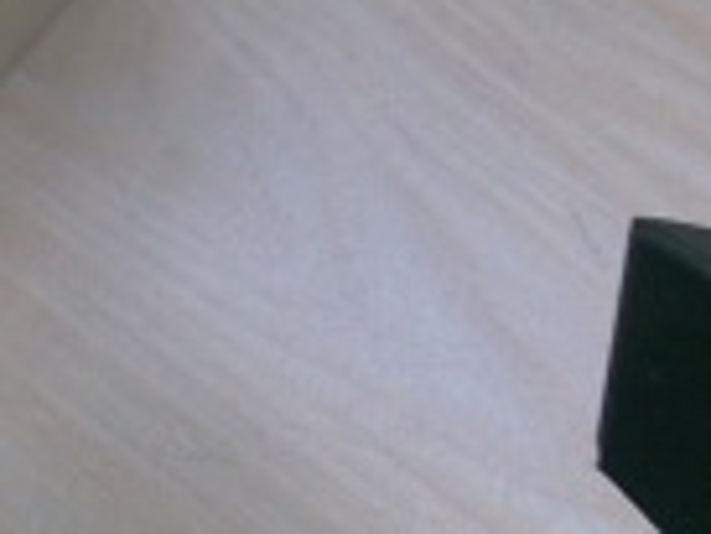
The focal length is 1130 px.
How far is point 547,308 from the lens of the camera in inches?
8.37

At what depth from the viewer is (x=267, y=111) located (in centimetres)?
21.0

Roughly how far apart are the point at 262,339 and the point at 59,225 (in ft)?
0.136

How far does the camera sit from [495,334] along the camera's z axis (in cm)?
21.0

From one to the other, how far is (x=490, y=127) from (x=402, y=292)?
0.035 m

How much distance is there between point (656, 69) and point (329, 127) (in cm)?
6.1

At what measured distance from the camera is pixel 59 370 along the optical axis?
7.65 inches

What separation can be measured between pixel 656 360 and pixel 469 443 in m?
0.105

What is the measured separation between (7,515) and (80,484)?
0.045ft

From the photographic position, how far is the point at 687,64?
0.741ft

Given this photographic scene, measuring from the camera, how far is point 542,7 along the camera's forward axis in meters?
0.223

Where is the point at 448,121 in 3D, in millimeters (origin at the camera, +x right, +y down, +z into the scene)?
(16, -27, 216)

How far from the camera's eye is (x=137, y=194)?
20.2 centimetres

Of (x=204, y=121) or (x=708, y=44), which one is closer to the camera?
(x=204, y=121)

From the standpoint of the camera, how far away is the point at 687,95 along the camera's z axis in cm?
22.5

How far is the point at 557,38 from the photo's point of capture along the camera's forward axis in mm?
222

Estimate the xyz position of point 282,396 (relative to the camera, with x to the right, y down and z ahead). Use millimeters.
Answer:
(-13, 23, 201)

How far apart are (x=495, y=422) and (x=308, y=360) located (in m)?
0.034

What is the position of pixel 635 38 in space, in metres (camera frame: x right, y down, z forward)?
(0.050, -0.043, 0.225)
